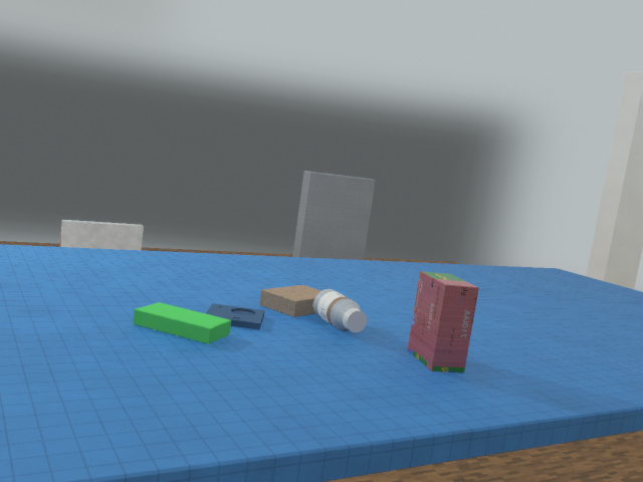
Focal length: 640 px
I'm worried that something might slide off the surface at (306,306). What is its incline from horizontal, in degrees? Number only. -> 90
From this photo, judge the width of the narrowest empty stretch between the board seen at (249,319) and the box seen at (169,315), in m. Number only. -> 0.02
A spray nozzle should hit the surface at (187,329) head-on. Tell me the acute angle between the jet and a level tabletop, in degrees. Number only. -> 0
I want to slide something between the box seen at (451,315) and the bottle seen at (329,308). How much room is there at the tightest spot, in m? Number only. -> 0.06
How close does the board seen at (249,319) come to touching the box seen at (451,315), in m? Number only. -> 0.19
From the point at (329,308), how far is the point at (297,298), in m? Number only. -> 0.06
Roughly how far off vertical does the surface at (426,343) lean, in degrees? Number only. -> 0
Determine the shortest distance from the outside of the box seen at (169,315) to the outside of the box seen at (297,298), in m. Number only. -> 0.14
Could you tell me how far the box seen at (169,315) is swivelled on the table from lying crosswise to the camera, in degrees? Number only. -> 21
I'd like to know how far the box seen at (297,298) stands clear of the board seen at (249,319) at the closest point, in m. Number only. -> 0.04
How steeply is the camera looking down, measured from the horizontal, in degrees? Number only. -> 8
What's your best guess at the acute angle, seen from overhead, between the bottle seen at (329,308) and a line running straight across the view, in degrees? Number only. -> 64
